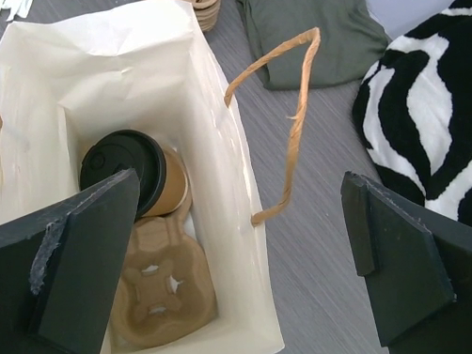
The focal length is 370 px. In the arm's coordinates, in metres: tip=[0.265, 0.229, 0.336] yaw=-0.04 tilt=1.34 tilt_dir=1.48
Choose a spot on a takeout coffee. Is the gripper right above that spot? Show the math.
Takeout coffee: pixel (124, 149)
Going straight down, the gripper lands at: (180, 269)
Offset right in the picture ≈ -0.069 m
Offset up in the picture ≈ 0.090 m
Picture right, in the arm's axes = (cos(yaw), sin(yaw)) = (cos(-0.04), sin(-0.04)) = (0.999, -0.040)
Picture up, in the arm's axes = (-sin(yaw), cos(yaw)) = (0.040, 0.999)
Move = offset right × picture right + offset up × picture up = -0.069 × (0.999, -0.040) + 0.090 × (0.040, 0.999) = (-0.065, 0.093) m
Target = tip + move = (0.265, 0.229) + (-0.065, 0.093) = (0.200, 0.322) m
Distance to move = √((-0.065)² + 0.093²) = 0.113 m
Lined up (within 0.02 m)? 0.113 ≥ 0.02, so no
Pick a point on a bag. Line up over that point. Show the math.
Bag: pixel (80, 79)
Going straight down, the gripper lands at: (180, 269)
Offset right in the picture ≈ -0.101 m
Offset up in the picture ≈ 0.111 m
Picture right, in the arm's axes = (cos(yaw), sin(yaw)) = (cos(-0.04), sin(-0.04)) = (0.999, -0.040)
Picture up, in the arm's axes = (-sin(yaw), cos(yaw)) = (0.040, 0.999)
Move = offset right × picture right + offset up × picture up = -0.101 × (0.999, -0.040) + 0.111 × (0.040, 0.999) = (-0.096, 0.115) m
Target = tip + move = (0.265, 0.229) + (-0.096, 0.115) = (0.169, 0.344) m
Distance to move = √((-0.096)² + 0.115²) = 0.150 m
Lined up before moving (within 0.02 m)? 0.150 ≥ 0.02, so no
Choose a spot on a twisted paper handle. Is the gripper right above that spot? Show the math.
Twisted paper handle: pixel (253, 68)
Going straight down, the gripper lands at: (180, 269)
Offset right in the picture ≈ 0.010 m
Offset up in the picture ≈ 0.072 m
Picture right, in the arm's axes = (cos(yaw), sin(yaw)) = (cos(-0.04), sin(-0.04)) = (0.999, -0.040)
Picture up, in the arm's axes = (-sin(yaw), cos(yaw)) = (0.040, 0.999)
Move = offset right × picture right + offset up × picture up = 0.010 × (0.999, -0.040) + 0.072 × (0.040, 0.999) = (0.013, 0.072) m
Target = tip + move = (0.265, 0.229) + (0.013, 0.072) = (0.278, 0.301) m
Distance to move = √(0.013² + 0.072²) = 0.073 m
Lined up (within 0.02 m)? 0.073 ≥ 0.02, so no
